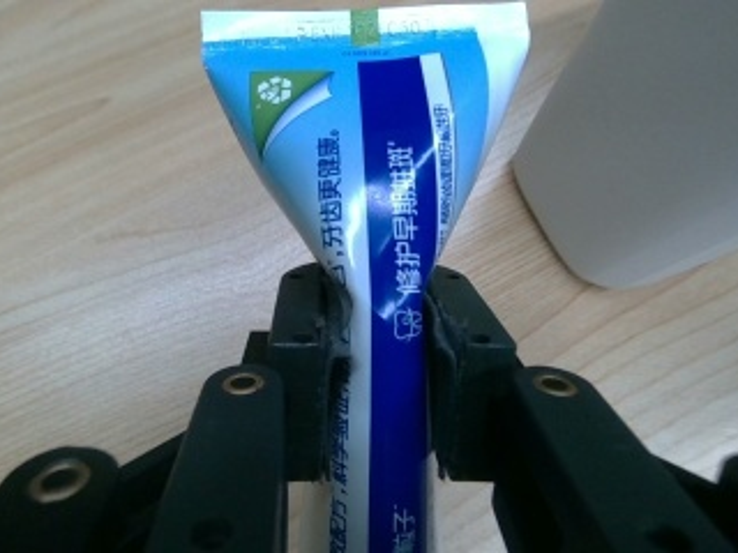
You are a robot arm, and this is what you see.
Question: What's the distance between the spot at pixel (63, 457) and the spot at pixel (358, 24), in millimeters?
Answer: about 75 millimeters

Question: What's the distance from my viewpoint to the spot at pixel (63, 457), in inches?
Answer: about 2.3 inches

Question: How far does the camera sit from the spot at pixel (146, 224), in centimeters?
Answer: about 17.9 centimeters

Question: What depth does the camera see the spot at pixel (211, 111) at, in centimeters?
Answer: about 19.8 centimeters

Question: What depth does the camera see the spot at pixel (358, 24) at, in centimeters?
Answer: about 7.9 centimeters

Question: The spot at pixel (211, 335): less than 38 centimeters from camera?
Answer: yes

